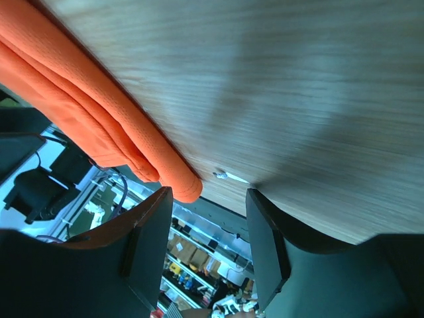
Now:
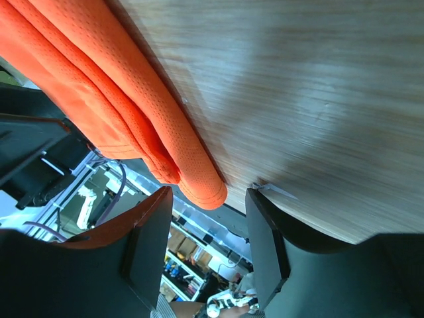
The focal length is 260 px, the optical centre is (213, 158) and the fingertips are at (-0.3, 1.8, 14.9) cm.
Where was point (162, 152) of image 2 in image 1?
[138, 153]
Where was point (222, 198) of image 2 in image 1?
[197, 191]
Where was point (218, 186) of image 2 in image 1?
[191, 180]
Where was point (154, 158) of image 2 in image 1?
[133, 160]
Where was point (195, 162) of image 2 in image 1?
[164, 159]
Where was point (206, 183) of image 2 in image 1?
[179, 177]
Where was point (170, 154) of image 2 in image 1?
[144, 154]
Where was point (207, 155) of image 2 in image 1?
[176, 153]
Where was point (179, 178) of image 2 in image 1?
[159, 176]
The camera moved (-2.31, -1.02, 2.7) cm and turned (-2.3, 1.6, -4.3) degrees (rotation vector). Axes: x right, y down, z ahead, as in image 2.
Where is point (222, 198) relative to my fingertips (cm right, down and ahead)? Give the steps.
In image 1: (197, 191)
Lens distortion: small
Corrected for the turn = (197, 191) rotated by (2.3, -1.6, 4.3) degrees = (188, 179)
Shift in x = 188 - 222 = -34 px
Pixels from centre = 188 - 213 = -25 px
Depth = (focal length * move right - pixels from centre * move ahead) / shift = (260 * (-2.31) - (-25) * 2.7) / (-34) = (-600.6 - (-67.5)) / (-34) = -533.1 / (-34) = 15.7 cm
Right of the camera = (x - centre x) * depth / focal length = (222 - 213) * 15.7 / 260 = 0.5 cm
Down from the camera = (y - centre y) * depth / focal length = (198 - 158) * 15.7 / 260 = 2.4 cm
Offset = (right, down, depth) - fingertips = (0.5, 2.4, 15.7) - (-0.3, 1.8, 14.9) = (0.8, 0.6, 0.8) cm
Between the fingers? yes
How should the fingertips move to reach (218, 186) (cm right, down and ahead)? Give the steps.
In image 1: (191, 180)
Lens distortion: small
Corrected for the turn = (191, 180) rotated by (2.3, -1.6, 4.3) degrees = (183, 168)
Shift in x = 183 - 218 = -35 px
Pixels from centre = 183 - 213 = -30 px
Depth = (focal length * move right - pixels from centre * move ahead) / shift = (260 * (-2.31) - (-30) * 2.7) / (-35) = (-600.6 - (-81)) / (-35) = -519.6 / (-35) = 14.8 cm
Right of the camera = (x - centre x) * depth / focal length = (218 - 213) * 14.8 / 260 = 0.3 cm
Down from the camera = (y - centre y) * depth / focal length = (186 - 158) * 14.8 / 260 = 1.6 cm
Offset = (right, down, depth) - fingertips = (0.3, 1.6, 14.8) - (-0.3, 1.8, 14.9) = (0.6, -0.2, -0.1) cm
Between the fingers? yes
